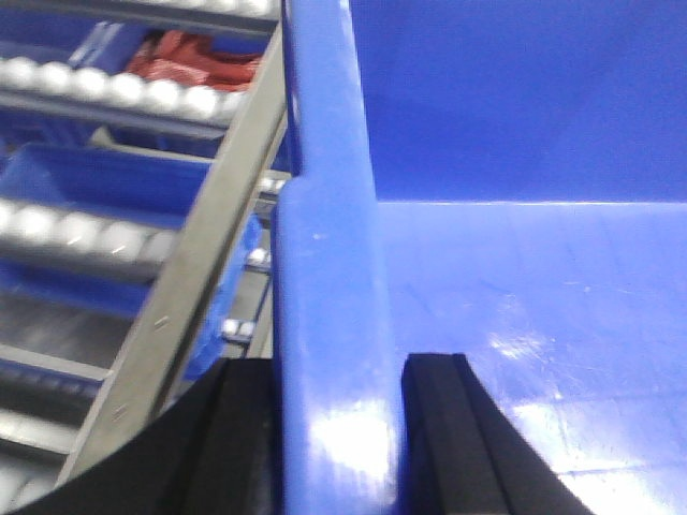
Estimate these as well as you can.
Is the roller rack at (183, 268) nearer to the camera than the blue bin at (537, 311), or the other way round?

blue bin

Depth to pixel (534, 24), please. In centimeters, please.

22.2

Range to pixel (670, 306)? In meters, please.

0.308

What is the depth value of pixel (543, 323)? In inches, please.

11.6

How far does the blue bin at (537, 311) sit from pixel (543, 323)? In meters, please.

0.007

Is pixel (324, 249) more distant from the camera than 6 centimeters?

Yes

